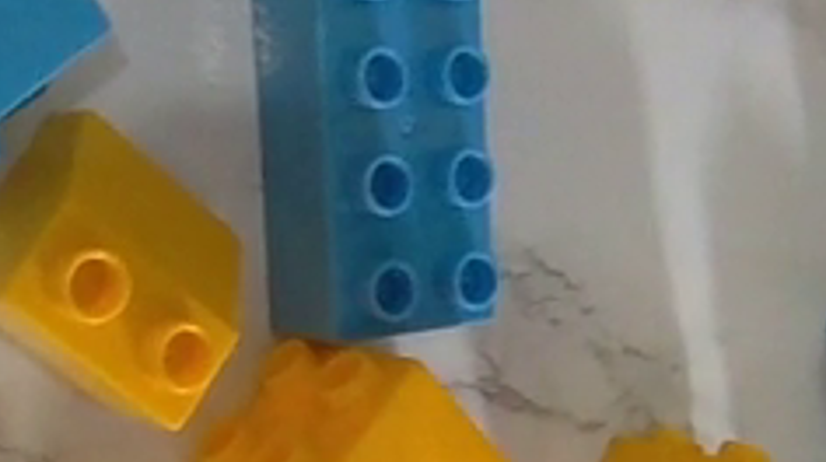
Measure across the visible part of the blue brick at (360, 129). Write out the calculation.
True size ≈ 3.5 cm
Edges: (263, 136), (483, 122)
Apparent size = √((483 - 263)² + (136 - 122)²) = 220 px
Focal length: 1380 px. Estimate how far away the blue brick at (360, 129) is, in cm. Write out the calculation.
Depth = focal length · true size / apparent size = 1380 · 3.5 / 220 = 22.0 cm
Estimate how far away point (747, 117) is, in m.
0.278
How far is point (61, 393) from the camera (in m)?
0.205
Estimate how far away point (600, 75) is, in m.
0.258
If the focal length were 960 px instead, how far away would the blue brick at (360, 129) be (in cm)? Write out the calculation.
Depth = focal length · true size / apparent size = 960 · 3.5 / 220 = 15.3 cm
